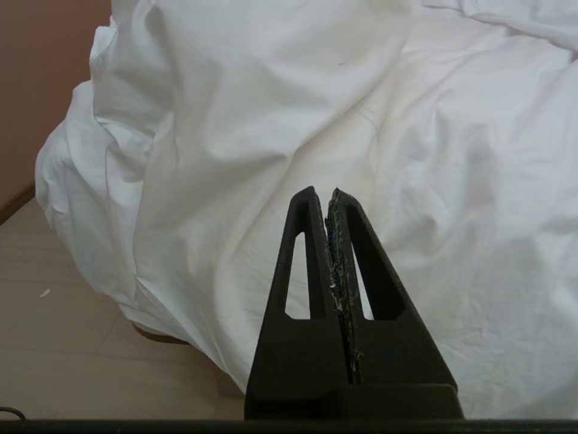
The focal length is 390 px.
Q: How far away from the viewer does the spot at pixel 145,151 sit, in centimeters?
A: Around 39.0 centimeters
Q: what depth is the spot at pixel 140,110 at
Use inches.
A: Around 14.5 inches
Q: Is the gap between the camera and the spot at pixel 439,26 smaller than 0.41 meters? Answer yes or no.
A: No
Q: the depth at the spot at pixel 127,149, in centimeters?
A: Around 38.0 centimeters
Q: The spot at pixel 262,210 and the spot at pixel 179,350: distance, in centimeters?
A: Around 65.9 centimeters
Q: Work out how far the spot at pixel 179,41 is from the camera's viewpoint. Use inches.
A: Around 11.3 inches
